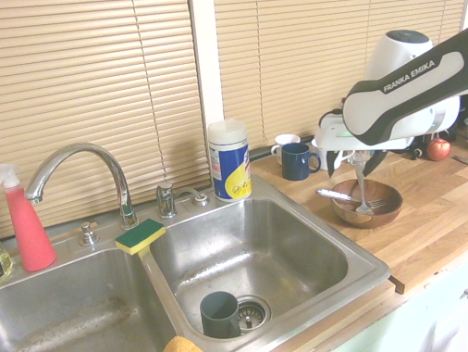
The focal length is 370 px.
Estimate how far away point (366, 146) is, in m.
0.745
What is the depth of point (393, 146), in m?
0.751
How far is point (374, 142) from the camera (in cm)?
54.3
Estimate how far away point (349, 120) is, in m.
0.568
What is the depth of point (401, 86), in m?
0.476
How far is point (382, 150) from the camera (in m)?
0.768
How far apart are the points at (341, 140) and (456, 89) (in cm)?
31.6
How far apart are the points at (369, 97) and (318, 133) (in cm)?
20.7
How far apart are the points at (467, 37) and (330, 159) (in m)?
0.406
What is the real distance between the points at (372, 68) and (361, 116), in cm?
12.9
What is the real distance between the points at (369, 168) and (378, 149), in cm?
5.9
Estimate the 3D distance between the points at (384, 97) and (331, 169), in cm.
31.4
